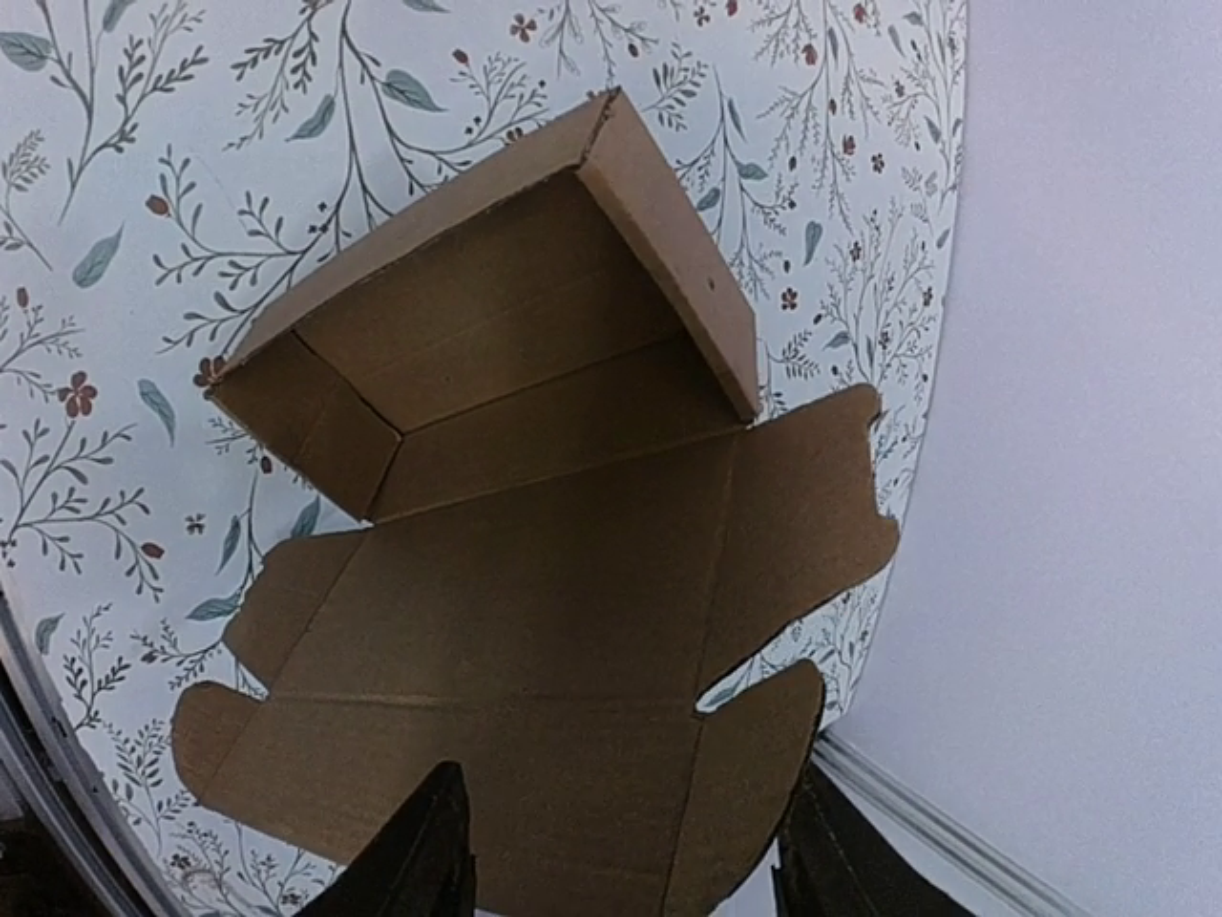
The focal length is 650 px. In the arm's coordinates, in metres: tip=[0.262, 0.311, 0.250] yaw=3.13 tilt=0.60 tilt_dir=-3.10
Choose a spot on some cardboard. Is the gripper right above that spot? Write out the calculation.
Cardboard: pixel (516, 381)
Spot straight below the gripper: (329, 421)
Gap right in the picture ≈ 0.068 m
Gap up in the picture ≈ 0.014 m
Picture right, in the arm's axes = (cos(yaw), sin(yaw)) = (cos(3.13), sin(3.13)) = (-1.000, 0.012)
Picture up, in the arm's axes = (-sin(yaw), cos(yaw)) = (-0.012, -1.000)
Move = gap right · picture right + gap up · picture up = 0.068 · (-1.000, 0.012) + 0.014 · (-0.012, -1.000) = (-0.068, -0.013) m
Target = tip + move = (0.262, 0.311) + (-0.068, -0.013) = (0.194, 0.298) m
Distance to move = √((-0.068)² + (-0.013)²) = 0.069 m
Lined up (within 0.02 m)? 0.069 ≥ 0.02, so no
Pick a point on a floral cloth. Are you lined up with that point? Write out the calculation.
Floral cloth: pixel (197, 148)
Spot straight below the gripper: (329, 421)
Gap right in the picture ≈ -0.040 m
Gap up in the picture ≈ 0.122 m
Picture right, in the arm's axes = (cos(yaw), sin(yaw)) = (cos(3.13), sin(3.13)) = (-1.000, 0.012)
Picture up, in the arm's axes = (-sin(yaw), cos(yaw)) = (-0.012, -1.000)
Move = gap right · picture right + gap up · picture up = -0.040 · (-1.000, 0.012) + 0.122 · (-0.012, -1.000) = (0.039, -0.122) m
Target = tip + move = (0.262, 0.311) + (0.039, -0.122) = (0.301, 0.189) m
Distance to move = √(0.039² + (-0.122)²) = 0.128 m
Lined up (within 0.02 m)? 0.128 ≥ 0.02, so no
